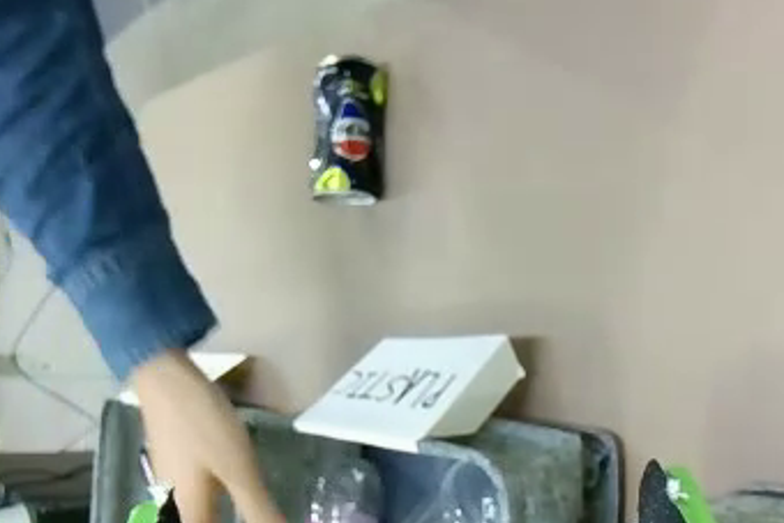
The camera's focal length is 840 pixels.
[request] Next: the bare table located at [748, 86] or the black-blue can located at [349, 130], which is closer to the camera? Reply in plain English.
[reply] When the bare table located at [748, 86] and the black-blue can located at [349, 130] are compared by distance to the camera, the closer is the bare table.
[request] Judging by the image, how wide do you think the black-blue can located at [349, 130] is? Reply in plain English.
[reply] To fit around the black-blue can located at [349, 130], the fingers should spread 5.4 cm.
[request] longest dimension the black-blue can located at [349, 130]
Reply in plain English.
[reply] The estimated length of the black-blue can located at [349, 130] is 11.5 cm.
